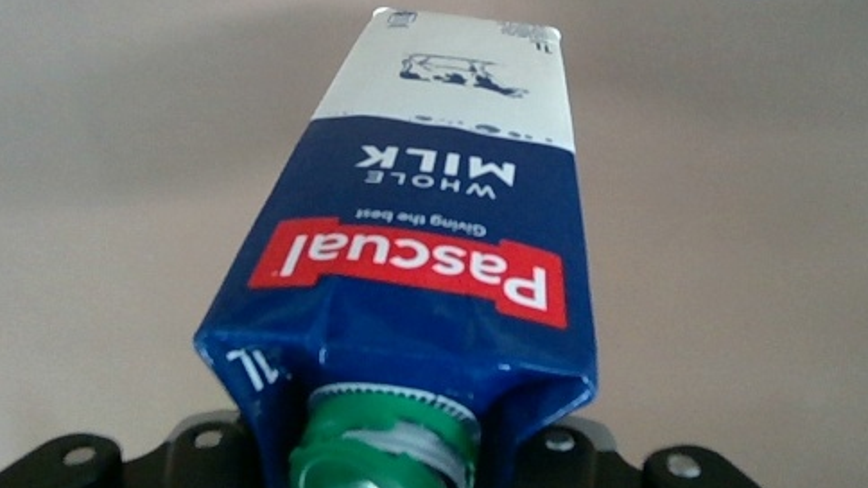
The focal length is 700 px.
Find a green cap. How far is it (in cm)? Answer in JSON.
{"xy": [375, 458], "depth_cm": 10.7}
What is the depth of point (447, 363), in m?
0.11
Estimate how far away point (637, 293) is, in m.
0.52
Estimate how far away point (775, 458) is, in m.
0.60
